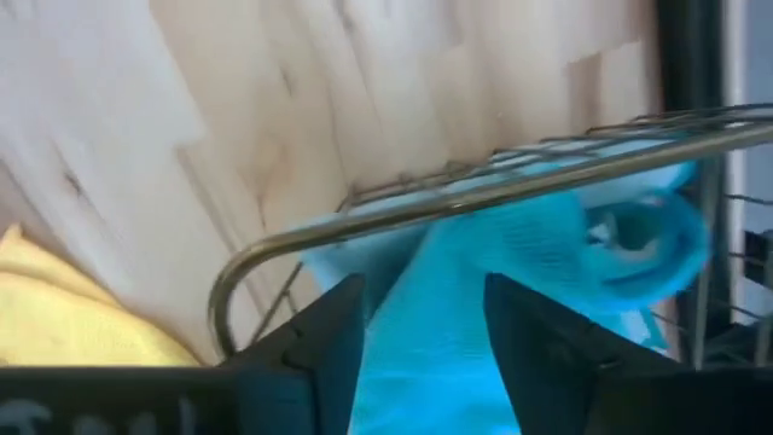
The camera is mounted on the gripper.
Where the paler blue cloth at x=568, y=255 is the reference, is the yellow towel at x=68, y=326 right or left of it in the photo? left
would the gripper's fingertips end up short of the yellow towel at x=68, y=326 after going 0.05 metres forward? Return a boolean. true
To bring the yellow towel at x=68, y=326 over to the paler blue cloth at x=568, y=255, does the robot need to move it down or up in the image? up
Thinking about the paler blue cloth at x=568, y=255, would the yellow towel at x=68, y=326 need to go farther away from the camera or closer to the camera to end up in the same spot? closer
